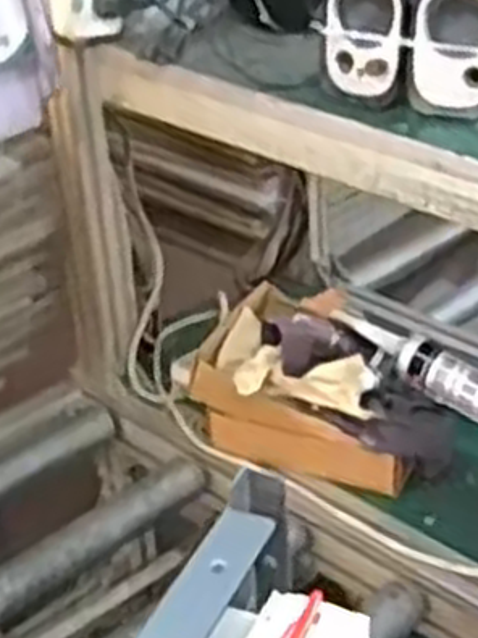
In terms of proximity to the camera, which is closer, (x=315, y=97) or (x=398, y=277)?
(x=315, y=97)

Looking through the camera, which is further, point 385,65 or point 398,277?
point 398,277

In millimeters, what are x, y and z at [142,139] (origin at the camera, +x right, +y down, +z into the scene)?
(-143, -270, 1801)

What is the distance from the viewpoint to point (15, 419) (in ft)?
4.63

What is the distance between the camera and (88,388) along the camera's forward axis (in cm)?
141.4

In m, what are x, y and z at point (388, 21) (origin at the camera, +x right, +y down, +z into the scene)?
(0.126, -0.250, 0.982)

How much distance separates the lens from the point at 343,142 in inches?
39.36

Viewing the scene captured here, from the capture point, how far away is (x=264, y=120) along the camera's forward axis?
1.06 m

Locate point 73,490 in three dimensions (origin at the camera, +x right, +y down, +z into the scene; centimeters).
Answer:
(-20.2, 21.2, 147.0)

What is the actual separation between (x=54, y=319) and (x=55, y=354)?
53mm

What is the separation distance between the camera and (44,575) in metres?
1.17

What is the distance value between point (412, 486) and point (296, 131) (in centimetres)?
39.8

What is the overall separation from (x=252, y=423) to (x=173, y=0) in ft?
1.43

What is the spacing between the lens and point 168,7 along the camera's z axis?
1193mm

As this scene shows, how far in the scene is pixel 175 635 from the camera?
0.44 m

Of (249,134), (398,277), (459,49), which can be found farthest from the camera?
(398,277)

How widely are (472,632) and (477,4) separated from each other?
0.56m

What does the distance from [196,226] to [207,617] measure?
4.237 feet

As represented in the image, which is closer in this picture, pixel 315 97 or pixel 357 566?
pixel 315 97

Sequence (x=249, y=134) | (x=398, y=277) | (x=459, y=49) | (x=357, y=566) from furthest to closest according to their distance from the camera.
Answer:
(x=398, y=277)
(x=357, y=566)
(x=249, y=134)
(x=459, y=49)

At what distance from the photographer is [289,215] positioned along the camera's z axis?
1563 mm

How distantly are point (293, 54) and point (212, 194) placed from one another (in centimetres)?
62.4

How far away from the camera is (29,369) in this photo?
147.8 cm
